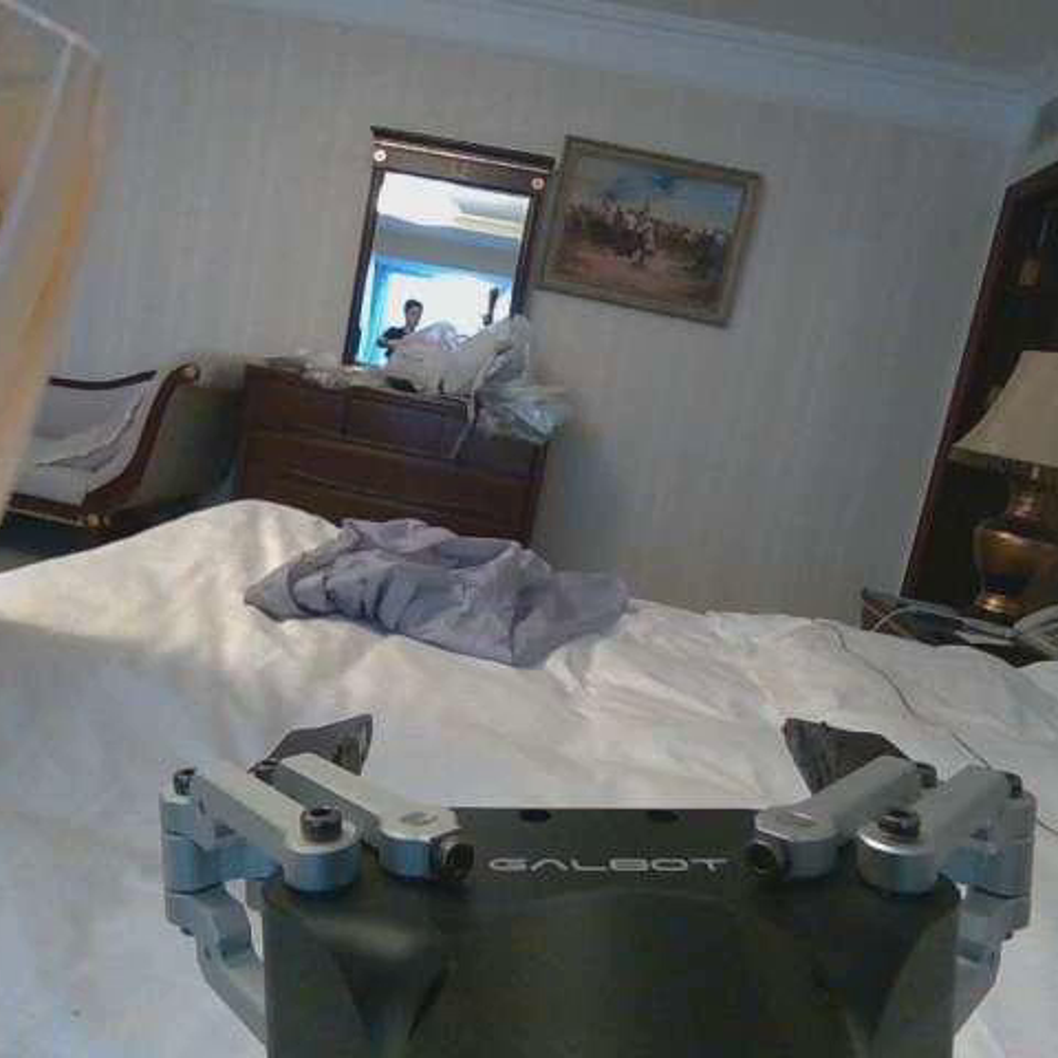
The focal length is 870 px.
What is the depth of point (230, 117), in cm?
357.3
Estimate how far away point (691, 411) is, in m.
3.623
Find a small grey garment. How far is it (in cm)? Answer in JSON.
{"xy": [481, 596], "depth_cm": 124.3}
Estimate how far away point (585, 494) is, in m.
3.702
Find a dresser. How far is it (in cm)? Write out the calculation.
Position in the image: (333, 452)
Opposite edges: (243, 433), (538, 486)
Span in pixels = sqrt((538 - 243)**2 + (486 - 433)**2) = 300 px
Actual span ~ 112.8 cm
Depth = focal length * actual span / span in pixels = 870 * 112.8 / 300 = 327.1 cm
